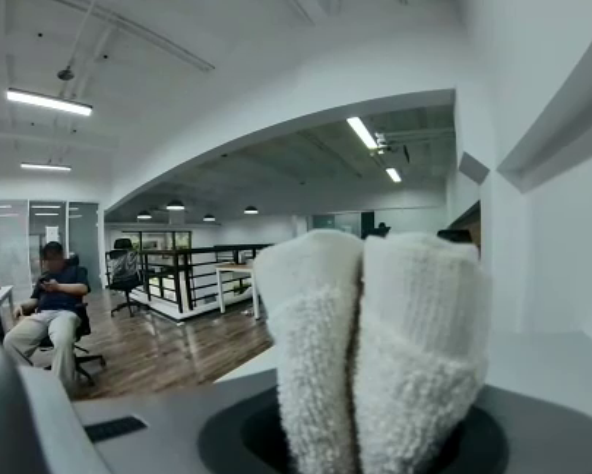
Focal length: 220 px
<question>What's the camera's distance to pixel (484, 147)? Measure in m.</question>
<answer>~0.94 m.</answer>
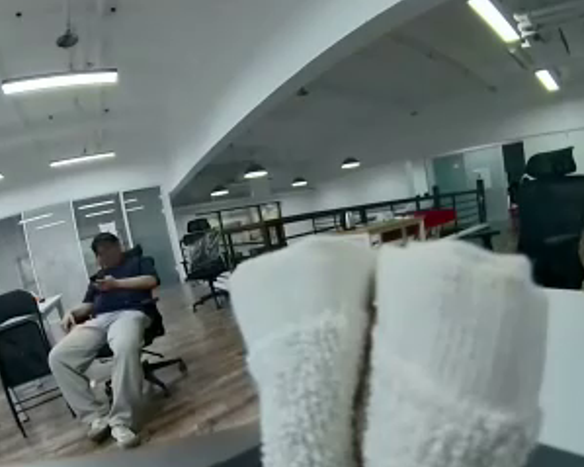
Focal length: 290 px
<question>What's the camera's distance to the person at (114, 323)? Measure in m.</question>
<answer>~1.76 m.</answer>
